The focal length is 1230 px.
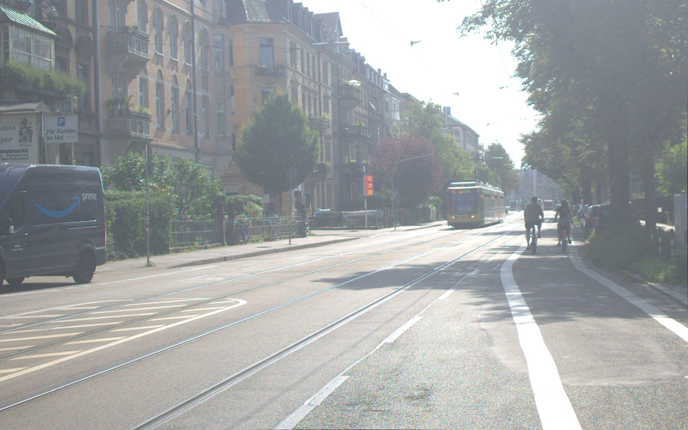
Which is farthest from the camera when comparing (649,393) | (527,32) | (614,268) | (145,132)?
(145,132)

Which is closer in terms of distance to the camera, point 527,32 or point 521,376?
point 521,376

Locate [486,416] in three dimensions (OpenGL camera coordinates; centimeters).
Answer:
(101, -143, -860)

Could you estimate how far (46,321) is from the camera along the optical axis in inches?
677

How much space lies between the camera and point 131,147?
183 ft

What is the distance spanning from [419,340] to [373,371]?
7.94 feet

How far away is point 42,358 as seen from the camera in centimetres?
1278

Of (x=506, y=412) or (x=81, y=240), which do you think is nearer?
(x=506, y=412)

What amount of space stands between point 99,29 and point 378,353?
43.6m

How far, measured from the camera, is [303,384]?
10259 millimetres

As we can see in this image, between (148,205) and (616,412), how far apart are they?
109ft

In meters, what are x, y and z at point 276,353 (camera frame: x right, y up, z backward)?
(-0.67, -1.46, -12.61)

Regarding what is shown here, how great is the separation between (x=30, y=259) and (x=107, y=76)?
1181 inches

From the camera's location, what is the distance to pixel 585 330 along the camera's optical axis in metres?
13.7

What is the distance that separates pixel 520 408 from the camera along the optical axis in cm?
887

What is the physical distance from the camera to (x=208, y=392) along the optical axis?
1019 centimetres

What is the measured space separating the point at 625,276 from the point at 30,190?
12.2m

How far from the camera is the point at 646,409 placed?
885 cm

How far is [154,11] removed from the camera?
201 ft

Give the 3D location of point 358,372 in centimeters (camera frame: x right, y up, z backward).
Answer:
(15, -143, -1091)

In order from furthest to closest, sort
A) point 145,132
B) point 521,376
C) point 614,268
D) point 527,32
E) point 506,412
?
1. point 145,132
2. point 527,32
3. point 614,268
4. point 521,376
5. point 506,412

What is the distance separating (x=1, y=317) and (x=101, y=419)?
9.60 metres

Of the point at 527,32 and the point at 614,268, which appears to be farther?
the point at 527,32
